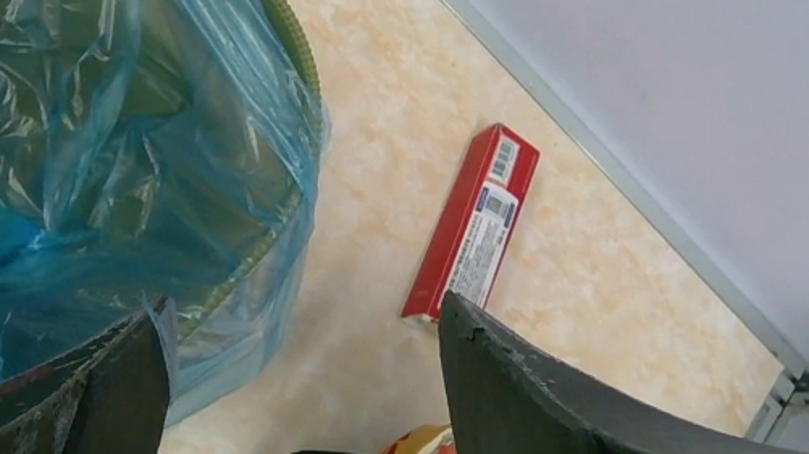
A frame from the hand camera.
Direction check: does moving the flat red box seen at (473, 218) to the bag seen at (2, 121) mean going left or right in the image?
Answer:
left
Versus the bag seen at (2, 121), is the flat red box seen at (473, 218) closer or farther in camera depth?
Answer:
farther
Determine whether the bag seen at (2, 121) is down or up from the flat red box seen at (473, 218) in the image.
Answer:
up
